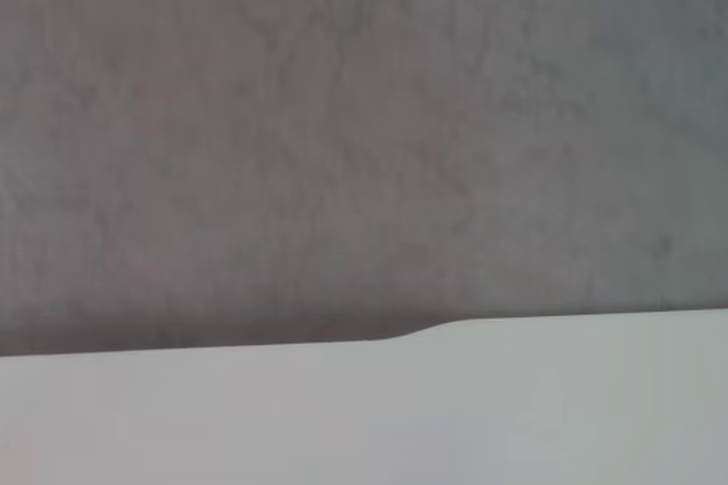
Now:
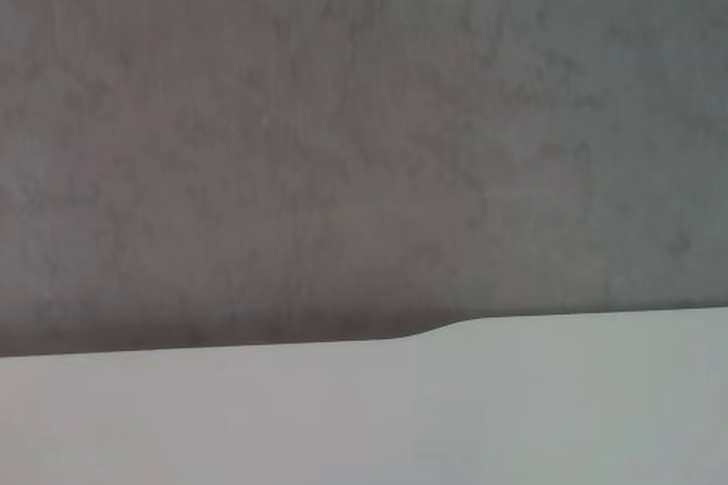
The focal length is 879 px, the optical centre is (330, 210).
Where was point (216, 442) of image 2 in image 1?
[204, 445]
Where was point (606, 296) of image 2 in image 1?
[589, 299]
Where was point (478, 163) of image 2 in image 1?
[463, 169]
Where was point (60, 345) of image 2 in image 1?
[49, 348]
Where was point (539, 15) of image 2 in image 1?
[523, 23]
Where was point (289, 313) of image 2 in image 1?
[277, 317]
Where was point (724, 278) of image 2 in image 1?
[704, 282]
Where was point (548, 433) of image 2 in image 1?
[531, 436]
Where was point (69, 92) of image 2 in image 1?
[58, 97]
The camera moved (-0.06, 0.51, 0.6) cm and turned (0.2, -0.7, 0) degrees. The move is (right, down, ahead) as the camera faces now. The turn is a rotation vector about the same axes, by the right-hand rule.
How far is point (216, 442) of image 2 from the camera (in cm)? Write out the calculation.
Same point in image 1: (204, 445)
Lens distortion: small
Without the rotation = (204, 445) rotated by (-0.2, 0.7, 0) degrees = (215, 448)
Shift in y = 448 - 442 = 6 px, too small to triangulate
Depth by eye ≈ 46.9 cm
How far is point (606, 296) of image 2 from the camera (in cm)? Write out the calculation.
Same point in image 1: (589, 299)
Lens distortion: small
Without the rotation = (589, 299) rotated by (-0.2, 0.7, 0) degrees = (601, 302)
Shift in y = 302 - 296 = 6 px, too small to triangulate
Depth by eye ≈ 53.7 cm
